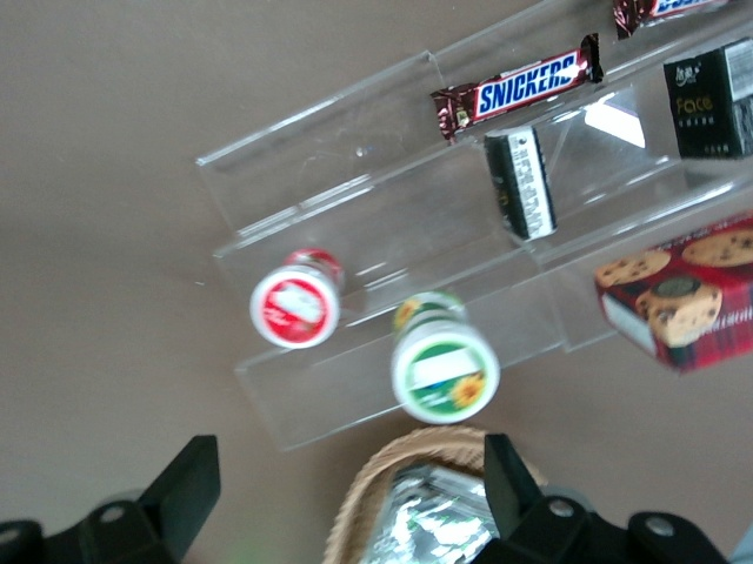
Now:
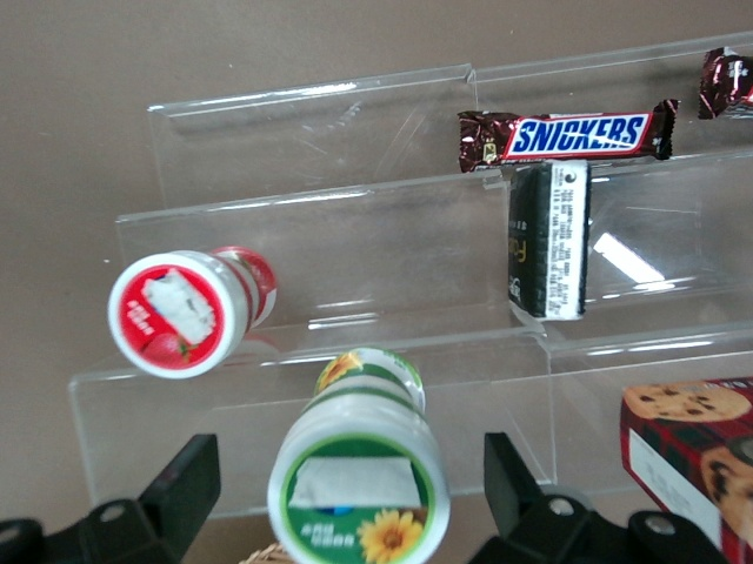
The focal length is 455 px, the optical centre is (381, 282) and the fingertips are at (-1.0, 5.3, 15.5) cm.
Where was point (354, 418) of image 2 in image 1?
[430, 336]
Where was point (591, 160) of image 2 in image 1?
[540, 104]
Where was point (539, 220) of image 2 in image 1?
[509, 175]
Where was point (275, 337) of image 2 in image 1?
[350, 303]
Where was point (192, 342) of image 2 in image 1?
[311, 322]
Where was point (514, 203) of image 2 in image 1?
[490, 163]
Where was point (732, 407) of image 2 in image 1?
[658, 264]
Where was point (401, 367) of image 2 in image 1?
[445, 298]
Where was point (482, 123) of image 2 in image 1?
[451, 97]
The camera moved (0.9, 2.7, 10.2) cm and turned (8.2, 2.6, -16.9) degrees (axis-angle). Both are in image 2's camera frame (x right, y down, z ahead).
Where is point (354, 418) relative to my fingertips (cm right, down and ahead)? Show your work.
Match in image 1: (430, 336)
Lens distortion: small
With the camera's turn undone = (430, 336) rotated by (-8.2, -2.6, 16.9) degrees = (383, 412)
Shift in x = 383 - 354 = 29 px
Pixels from centre = 383 - 381 = 2 px
Depth = (focal length * move right - pixels from centre * move ahead) / shift = (455 * 0.9 - 2 * 10.2) / 29 = (409.5 - 20.4) / 29 = 389.1 / 29 = 13.4 cm
Right of the camera = (x - centre x) * depth / focal length = (354 - 381) * 13.4 / 455 = -0.8 cm
Down from the camera = (y - centre y) * depth / focal length = (418 - 282) * 13.4 / 455 = 4.0 cm
From the fingertips = (right, down, depth) - fingertips = (-0.8, 4.0, 13.4) - (-1.0, 5.3, 15.5) = (0.2, -1.3, -2.1) cm
Would the fingertips close on that exact spot? maybe
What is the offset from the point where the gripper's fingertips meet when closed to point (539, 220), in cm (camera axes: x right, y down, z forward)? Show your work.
Match in image 1: (509, 175)
Lens distortion: small
With the camera's turn undone = (509, 175) rotated by (-8.2, -2.6, 16.9) degrees = (501, 279)
Shift in y = 279 - 220 = 59 px
Pixels from centre = 279 - 282 = -3 px
Depth = (focal length * move down - pixels from centre * move ahead) / shift = (455 * 2.7 - (-3) * 10.2) / 59 = (1228.5 - (-30.6)) / 59 = 1259.1 / 59 = 21.3 cm
Right of the camera = (x - centre x) * depth / focal length = (539 - 381) * 21.3 / 455 = 7.4 cm
Down from the camera = (y - centre y) * depth / focal length = (220 - 282) * 21.3 / 455 = -2.9 cm
From the fingertips = (right, down, depth) - fingertips = (7.4, -2.9, 21.3) - (-1.0, 5.3, 15.5) = (8.4, -8.2, 5.8) cm
Would the fingertips close on that exact spot? no
